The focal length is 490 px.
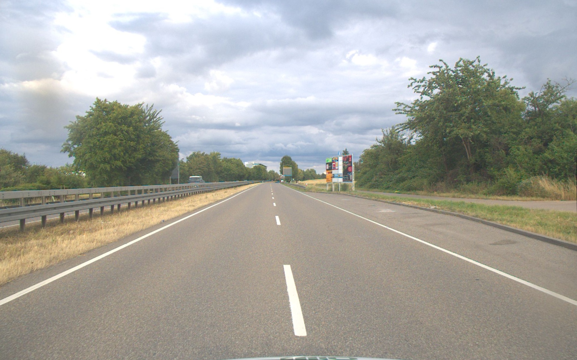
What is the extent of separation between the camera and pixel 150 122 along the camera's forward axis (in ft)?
223

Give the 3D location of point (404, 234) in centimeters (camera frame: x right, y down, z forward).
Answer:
(311, 153, 1359)

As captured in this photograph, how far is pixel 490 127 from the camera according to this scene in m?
35.3

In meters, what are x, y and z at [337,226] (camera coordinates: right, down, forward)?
(1.46, 1.54, 15.95)

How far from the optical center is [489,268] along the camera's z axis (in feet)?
27.2

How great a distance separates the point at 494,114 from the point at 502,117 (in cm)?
90

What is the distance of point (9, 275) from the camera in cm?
729

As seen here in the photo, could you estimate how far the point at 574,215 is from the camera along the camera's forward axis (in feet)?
48.8

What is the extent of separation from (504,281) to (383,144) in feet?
189

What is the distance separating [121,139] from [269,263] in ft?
182

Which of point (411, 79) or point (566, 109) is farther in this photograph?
point (411, 79)

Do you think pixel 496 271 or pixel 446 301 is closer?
pixel 446 301

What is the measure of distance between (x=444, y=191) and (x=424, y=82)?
8157 millimetres

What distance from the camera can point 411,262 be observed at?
8.84m

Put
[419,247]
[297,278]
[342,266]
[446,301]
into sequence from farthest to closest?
[419,247]
[342,266]
[297,278]
[446,301]

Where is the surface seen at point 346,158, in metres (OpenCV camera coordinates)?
(5.84, -1.95, 52.70)

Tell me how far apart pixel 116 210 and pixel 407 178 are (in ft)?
117

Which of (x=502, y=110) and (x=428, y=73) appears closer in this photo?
(x=502, y=110)

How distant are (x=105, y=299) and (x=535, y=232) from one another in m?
10.7

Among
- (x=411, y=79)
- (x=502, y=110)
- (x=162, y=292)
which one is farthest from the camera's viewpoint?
(x=411, y=79)

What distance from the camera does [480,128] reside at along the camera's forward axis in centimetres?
3367

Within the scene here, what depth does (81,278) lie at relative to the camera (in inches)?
290

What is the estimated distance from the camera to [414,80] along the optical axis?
37.4 metres
